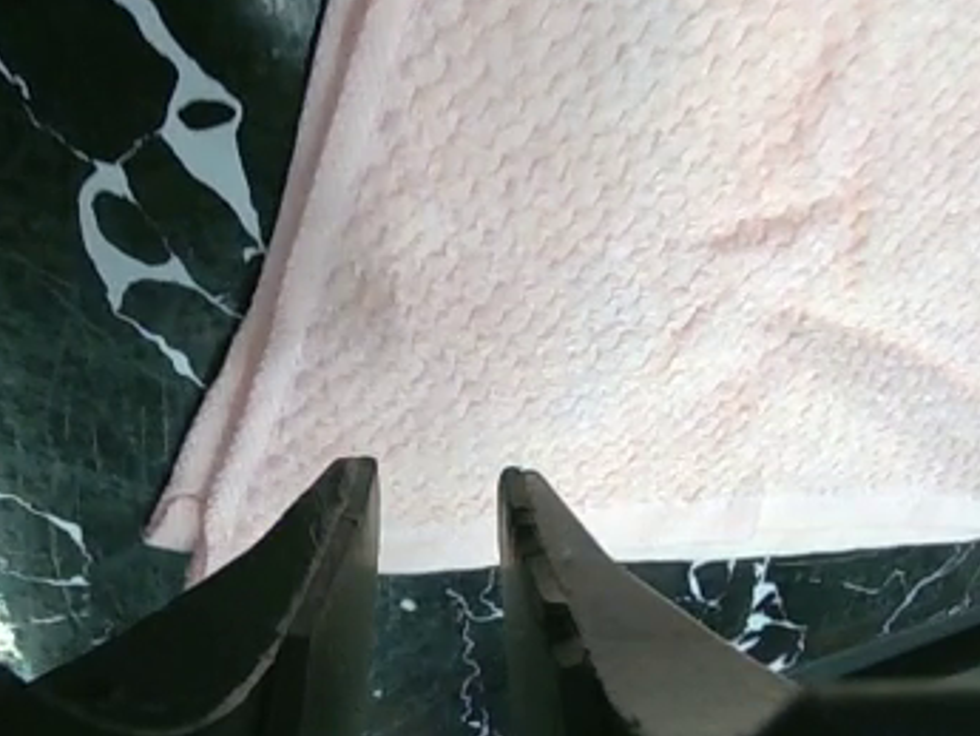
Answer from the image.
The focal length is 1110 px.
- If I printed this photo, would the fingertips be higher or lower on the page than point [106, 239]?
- Lower
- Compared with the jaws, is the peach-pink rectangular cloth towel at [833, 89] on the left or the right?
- Right
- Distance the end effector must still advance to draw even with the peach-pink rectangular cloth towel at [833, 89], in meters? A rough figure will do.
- 0.07 m
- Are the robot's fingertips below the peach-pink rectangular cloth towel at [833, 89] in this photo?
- Yes
